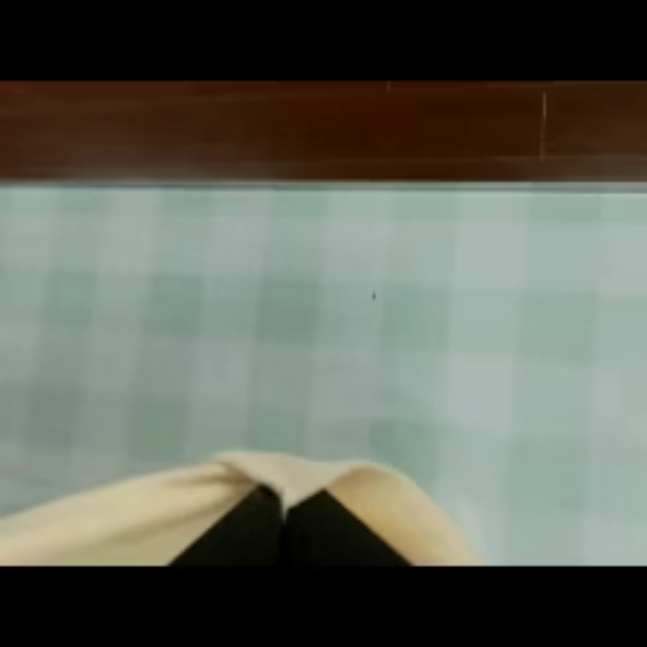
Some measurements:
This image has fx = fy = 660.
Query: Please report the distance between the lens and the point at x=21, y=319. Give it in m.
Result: Roughly 0.451 metres.
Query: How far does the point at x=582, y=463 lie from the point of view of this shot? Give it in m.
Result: Roughly 0.362 metres.
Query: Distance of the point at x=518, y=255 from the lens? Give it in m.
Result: Roughly 0.394 metres.
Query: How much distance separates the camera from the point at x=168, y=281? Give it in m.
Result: Roughly 0.436 metres.
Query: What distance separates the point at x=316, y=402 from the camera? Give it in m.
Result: Roughly 0.408 metres.
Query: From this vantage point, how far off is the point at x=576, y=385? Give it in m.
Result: Roughly 0.375 metres.
